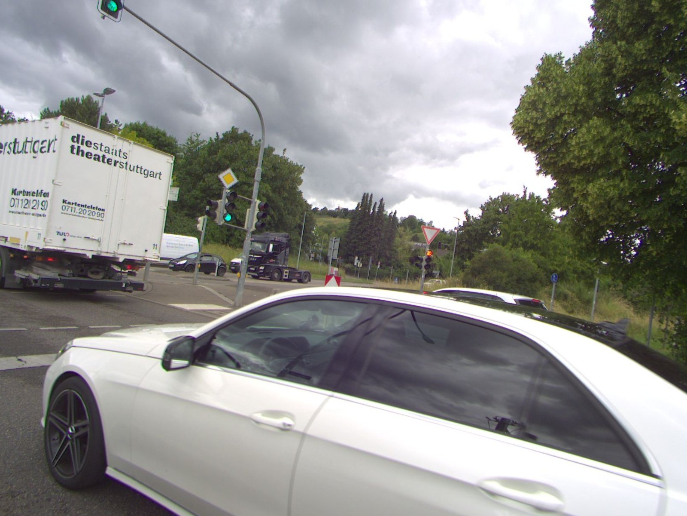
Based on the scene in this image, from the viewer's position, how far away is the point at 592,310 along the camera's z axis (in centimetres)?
2397

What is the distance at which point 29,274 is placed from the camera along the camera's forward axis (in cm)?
915

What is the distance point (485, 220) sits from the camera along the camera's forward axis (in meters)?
44.0

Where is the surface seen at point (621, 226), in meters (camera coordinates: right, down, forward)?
(7.52, -0.82, 11.25)

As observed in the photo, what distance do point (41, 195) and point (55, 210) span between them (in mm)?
705

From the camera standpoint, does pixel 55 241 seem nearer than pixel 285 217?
Yes

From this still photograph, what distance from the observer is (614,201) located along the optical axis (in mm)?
9192

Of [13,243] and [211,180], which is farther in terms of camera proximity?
[211,180]

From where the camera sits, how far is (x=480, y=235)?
143ft

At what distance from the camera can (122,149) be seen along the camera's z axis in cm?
934

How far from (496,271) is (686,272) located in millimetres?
15160

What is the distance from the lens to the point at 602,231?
11.2 m

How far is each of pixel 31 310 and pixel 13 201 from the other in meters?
2.95

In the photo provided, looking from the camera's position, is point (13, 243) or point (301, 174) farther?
point (301, 174)

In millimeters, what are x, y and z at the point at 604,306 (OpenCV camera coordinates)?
(17077, 3063, 27073)

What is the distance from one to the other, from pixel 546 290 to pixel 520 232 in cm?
565

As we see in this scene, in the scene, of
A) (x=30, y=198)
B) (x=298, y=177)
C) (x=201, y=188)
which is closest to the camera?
(x=30, y=198)

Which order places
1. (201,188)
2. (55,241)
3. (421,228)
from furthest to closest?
1. (201,188)
2. (421,228)
3. (55,241)

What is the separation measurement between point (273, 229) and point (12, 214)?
5237 cm

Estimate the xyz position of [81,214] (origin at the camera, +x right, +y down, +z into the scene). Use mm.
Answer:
(-5318, -848, 8820)

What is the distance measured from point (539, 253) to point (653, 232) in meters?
23.7

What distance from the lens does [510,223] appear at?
3656 centimetres

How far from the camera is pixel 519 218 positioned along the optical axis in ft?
114
